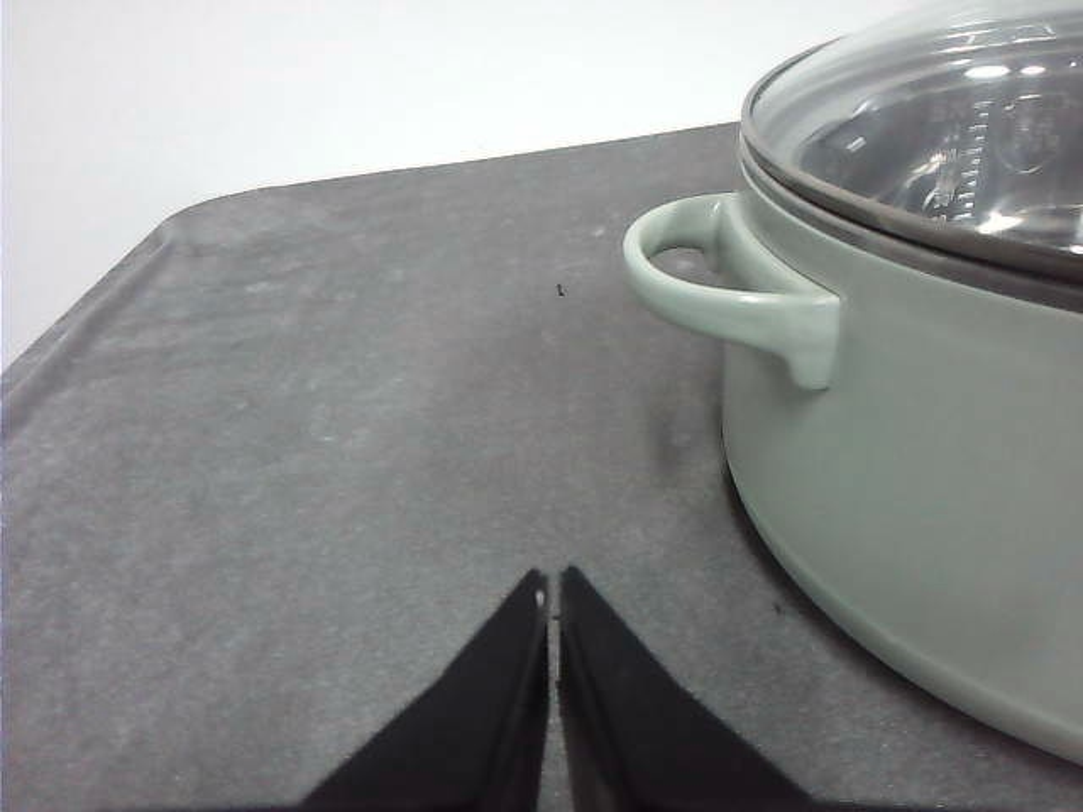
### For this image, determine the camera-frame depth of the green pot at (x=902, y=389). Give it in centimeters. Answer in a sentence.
The green pot at (x=902, y=389) sits about 17 cm away.

